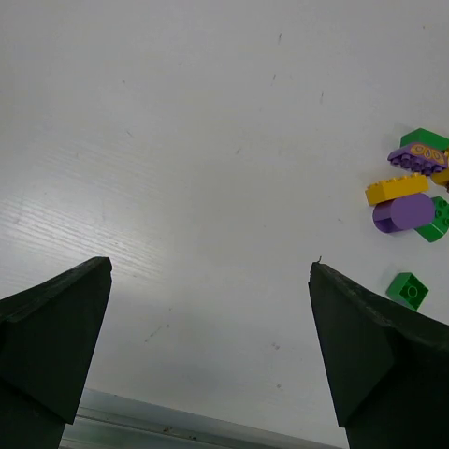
Query: width check, the purple brick located at (412, 210) vs 8.4 cm: is it wider
Write 1 for yes and 0 for no.
Result: 0
Query: Checking: how far is the yellow brick located at (389, 189) from the purple brick located at (412, 210)? Report lengths in cm. Digits only.
Result: 3.8
Query: Quick question, how long is the purple brick located at (412, 210)? Report lengths in cm. Digits only.
Result: 7.1
Query: What distance separates the purple brick located at (412, 210) from the camera? Report lengths in cm. Digits only.
Result: 41.6
